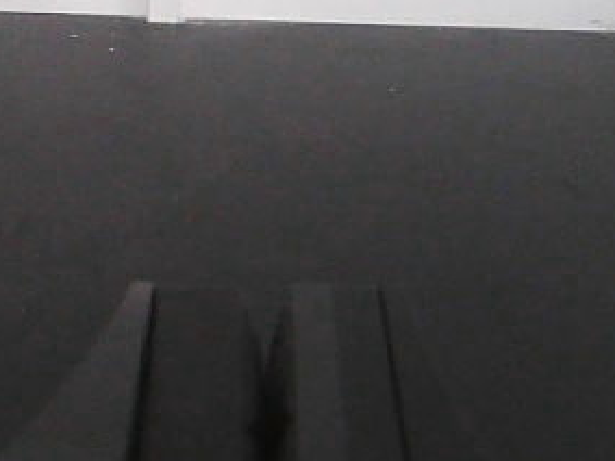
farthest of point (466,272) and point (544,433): point (466,272)
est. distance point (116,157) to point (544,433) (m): 0.289
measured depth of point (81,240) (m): 0.508
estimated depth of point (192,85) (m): 0.701
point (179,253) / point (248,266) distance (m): 0.034
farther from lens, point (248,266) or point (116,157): point (116,157)
